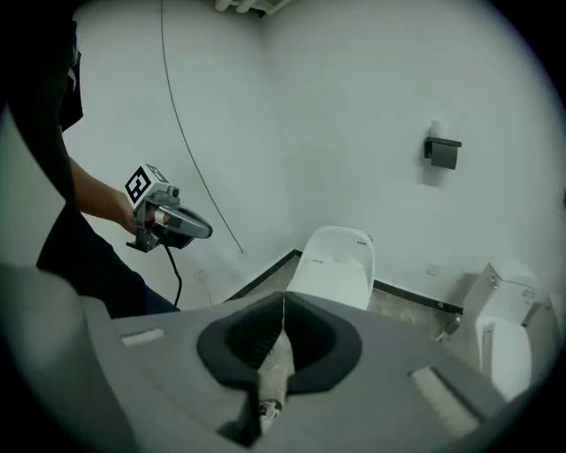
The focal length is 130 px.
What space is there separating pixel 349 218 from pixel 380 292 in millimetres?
698

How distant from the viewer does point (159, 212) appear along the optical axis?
0.621 ft

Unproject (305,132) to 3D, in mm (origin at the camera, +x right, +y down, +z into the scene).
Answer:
(172, -709, 891)

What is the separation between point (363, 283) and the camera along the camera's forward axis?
1.862 feet

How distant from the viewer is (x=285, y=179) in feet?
4.000

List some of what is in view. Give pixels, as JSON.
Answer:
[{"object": "dark cord", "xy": [175, 271]}]

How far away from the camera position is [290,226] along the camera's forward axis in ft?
4.696

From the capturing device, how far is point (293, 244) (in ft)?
4.971

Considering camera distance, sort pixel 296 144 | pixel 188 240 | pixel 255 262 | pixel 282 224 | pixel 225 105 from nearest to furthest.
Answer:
pixel 188 240 < pixel 225 105 < pixel 296 144 < pixel 255 262 < pixel 282 224

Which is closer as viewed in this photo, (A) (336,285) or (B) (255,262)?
(A) (336,285)

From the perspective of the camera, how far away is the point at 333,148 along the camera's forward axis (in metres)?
0.810

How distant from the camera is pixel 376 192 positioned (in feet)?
2.422

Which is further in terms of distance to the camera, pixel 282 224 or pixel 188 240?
pixel 282 224

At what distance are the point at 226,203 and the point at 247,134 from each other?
547 millimetres

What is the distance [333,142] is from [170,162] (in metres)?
1.027

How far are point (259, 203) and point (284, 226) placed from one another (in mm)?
386

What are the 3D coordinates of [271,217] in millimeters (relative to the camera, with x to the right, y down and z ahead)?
(-101, -76, 1221)

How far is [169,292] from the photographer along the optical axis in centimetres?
66.9
